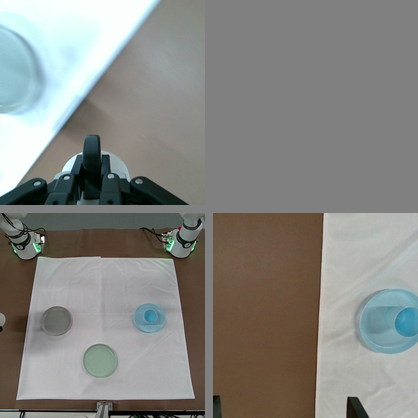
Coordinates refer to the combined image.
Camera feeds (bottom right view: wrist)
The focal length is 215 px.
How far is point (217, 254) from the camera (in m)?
0.57
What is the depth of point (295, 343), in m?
0.62
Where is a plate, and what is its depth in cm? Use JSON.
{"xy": [378, 326], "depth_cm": 60.1}
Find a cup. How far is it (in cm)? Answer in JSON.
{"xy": [409, 321], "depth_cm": 55.6}
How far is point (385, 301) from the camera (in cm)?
58.6
